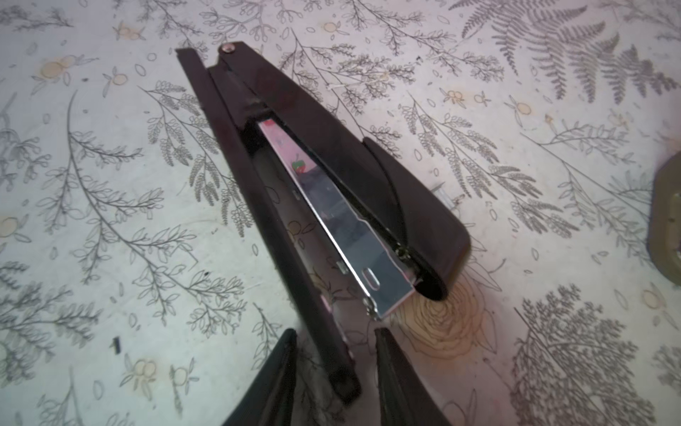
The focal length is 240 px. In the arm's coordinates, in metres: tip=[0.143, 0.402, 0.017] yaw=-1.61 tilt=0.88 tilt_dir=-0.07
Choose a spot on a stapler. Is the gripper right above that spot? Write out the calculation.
Stapler: pixel (398, 243)
Spot straight below the gripper: (333, 343)
Gap right in the picture ≈ 0.024 m
Gap up in the picture ≈ 0.032 m
Picture right, in the arm's axes = (cos(yaw), sin(yaw)) = (cos(-1.61), sin(-1.61)) = (-0.039, -0.999)
Picture up, in the arm's axes = (-sin(yaw), cos(yaw)) = (0.999, -0.039)
Move = gap right × picture right + gap up × picture up = 0.024 × (-0.039, -0.999) + 0.032 × (0.999, -0.039) = (0.031, -0.025) m
New position = tip + move = (0.143, 0.402) + (0.031, -0.025) = (0.174, 0.377) m
Distance to move = √(0.031² + (-0.025)²) = 0.040 m
Lined up (within 0.02 m)? 0.040 ≥ 0.02, so no
